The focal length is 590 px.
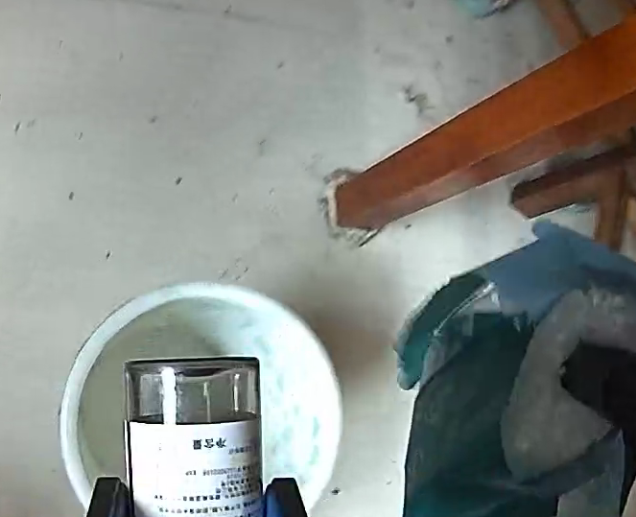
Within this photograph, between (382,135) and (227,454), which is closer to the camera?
(227,454)

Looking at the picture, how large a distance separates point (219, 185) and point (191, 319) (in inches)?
7.18

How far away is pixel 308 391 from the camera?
1.344ft

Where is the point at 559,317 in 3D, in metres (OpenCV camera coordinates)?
(0.063, 0.013, 0.143)

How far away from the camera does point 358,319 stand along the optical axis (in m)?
0.612

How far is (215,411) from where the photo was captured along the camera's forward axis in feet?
0.352

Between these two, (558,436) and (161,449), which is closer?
(161,449)

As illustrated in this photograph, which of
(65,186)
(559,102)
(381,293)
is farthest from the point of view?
(381,293)

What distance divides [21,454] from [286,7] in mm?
560

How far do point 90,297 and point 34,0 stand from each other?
1.074 ft

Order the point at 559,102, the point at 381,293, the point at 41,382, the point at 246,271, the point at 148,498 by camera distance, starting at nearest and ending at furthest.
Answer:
the point at 148,498
the point at 559,102
the point at 41,382
the point at 246,271
the point at 381,293

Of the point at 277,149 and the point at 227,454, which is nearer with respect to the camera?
the point at 227,454

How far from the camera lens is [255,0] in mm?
639

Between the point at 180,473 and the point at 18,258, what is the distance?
445mm

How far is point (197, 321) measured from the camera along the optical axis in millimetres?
442

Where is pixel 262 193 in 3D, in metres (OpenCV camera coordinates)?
(-0.055, -0.066, 0.592)

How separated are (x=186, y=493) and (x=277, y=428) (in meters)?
0.360

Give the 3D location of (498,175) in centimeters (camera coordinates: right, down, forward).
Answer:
(14.2, -6.7, 44.3)

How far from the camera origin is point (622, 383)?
0.429 ft

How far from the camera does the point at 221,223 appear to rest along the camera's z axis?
56.6 cm

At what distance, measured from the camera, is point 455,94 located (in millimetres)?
741

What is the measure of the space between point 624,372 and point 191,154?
495 millimetres

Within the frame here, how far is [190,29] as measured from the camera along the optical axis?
0.596 meters
